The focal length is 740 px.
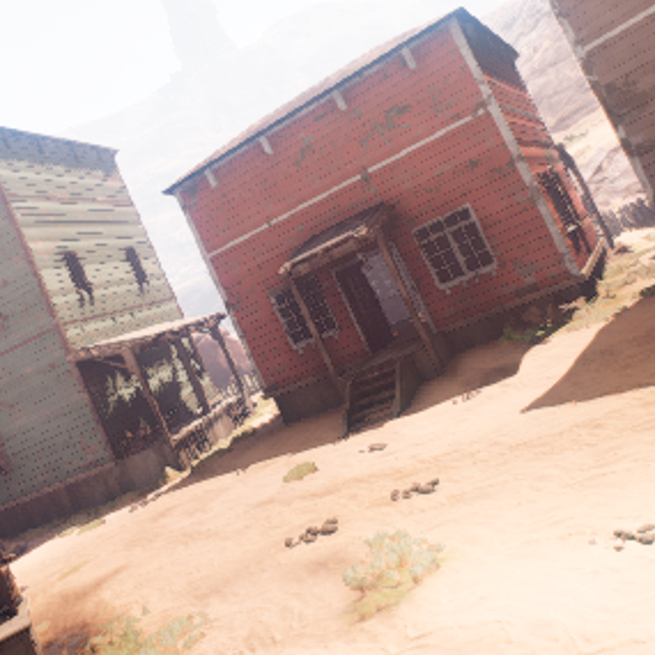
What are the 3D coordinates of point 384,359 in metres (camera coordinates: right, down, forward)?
(1.08, 0.66, 16.46)

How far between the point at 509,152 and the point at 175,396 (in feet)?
42.9

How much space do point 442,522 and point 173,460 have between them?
12.1 m

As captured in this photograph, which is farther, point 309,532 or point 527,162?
point 527,162

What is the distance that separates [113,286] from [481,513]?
1742 centimetres

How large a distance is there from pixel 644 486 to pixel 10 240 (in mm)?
17022

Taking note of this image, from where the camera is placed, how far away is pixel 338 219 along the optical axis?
18.1 m

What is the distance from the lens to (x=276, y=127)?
59.5 ft

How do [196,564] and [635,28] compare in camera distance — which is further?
[635,28]

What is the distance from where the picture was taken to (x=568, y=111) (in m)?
49.8

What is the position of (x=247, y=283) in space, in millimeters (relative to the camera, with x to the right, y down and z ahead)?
(-2225, -1173, 19306)

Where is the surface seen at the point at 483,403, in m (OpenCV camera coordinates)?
(2.45, 1.23, 13.12)

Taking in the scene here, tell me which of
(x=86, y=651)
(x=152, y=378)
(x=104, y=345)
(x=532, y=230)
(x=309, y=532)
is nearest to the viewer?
(x=86, y=651)

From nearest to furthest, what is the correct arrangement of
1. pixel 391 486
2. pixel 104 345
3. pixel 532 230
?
pixel 391 486, pixel 532 230, pixel 104 345

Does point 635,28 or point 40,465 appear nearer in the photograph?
point 635,28

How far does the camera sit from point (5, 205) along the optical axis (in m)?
19.1

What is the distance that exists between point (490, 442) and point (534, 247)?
7245 mm

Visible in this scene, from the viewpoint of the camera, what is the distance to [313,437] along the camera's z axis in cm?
1623

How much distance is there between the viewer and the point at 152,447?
19171 millimetres

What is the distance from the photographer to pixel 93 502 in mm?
19854

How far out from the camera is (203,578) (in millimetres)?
9465

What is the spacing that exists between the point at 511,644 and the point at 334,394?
13831 millimetres

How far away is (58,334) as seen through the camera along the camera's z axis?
19.2 metres
